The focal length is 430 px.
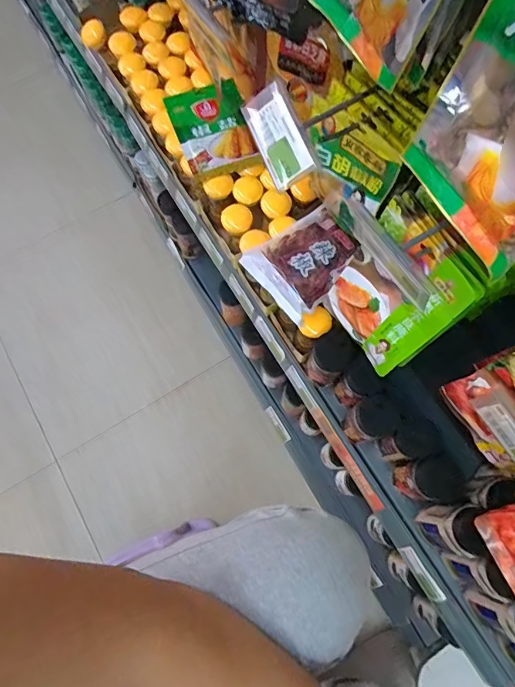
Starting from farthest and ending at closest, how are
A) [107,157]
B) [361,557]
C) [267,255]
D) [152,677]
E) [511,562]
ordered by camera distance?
[107,157]
[267,255]
[511,562]
[361,557]
[152,677]

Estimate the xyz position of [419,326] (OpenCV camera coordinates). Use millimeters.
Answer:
(166, -18, 440)

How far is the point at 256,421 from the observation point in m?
1.12

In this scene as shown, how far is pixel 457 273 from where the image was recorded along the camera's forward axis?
0.38m

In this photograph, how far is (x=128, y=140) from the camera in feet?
3.14

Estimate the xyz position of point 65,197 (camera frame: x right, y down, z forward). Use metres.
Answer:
(-0.550, -0.419, 1.231)

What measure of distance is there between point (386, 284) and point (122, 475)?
2.991 ft

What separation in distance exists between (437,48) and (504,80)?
0.352ft

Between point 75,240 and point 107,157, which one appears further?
point 75,240

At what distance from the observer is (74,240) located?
1.31 meters

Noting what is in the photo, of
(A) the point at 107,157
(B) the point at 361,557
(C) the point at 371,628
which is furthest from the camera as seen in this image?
(A) the point at 107,157

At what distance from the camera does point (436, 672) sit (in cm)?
76.4

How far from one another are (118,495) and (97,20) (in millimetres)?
1021

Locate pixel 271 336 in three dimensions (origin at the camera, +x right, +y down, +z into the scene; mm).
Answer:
(24, -13, 739)

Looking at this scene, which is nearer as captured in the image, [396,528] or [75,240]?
[396,528]

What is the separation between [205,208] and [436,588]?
698mm

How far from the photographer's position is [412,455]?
58.0 centimetres

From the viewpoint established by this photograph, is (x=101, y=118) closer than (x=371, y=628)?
No

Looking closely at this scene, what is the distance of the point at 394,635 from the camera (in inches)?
35.42

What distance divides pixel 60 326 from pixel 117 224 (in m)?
0.41

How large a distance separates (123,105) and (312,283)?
1.826ft

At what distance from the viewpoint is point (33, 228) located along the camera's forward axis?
4.190 ft

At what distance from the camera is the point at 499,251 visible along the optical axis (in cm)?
29.8
